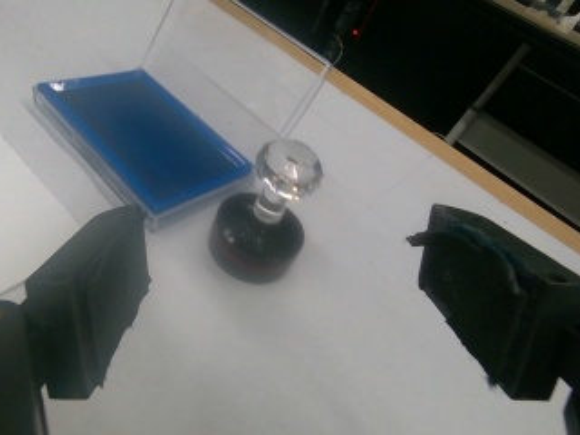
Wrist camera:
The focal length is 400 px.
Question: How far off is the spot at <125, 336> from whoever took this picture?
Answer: About 6.8 inches from the camera.

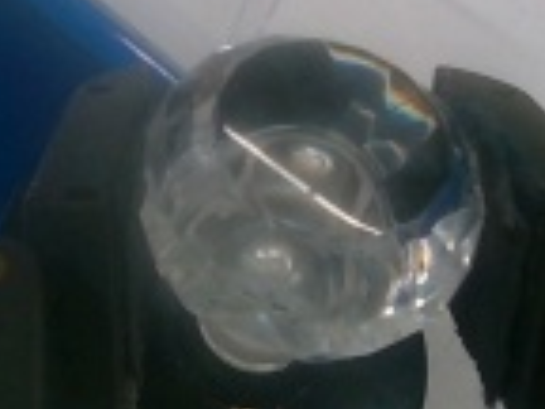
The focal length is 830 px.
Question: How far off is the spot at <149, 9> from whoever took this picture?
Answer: About 7.7 inches from the camera.

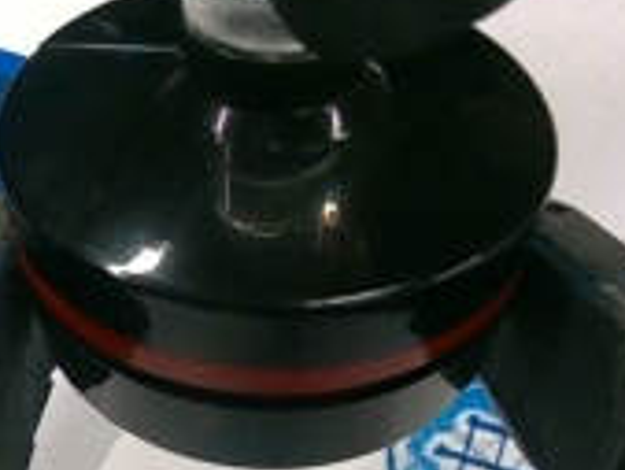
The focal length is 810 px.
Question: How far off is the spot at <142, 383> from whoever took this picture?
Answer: About 2.7 inches from the camera.

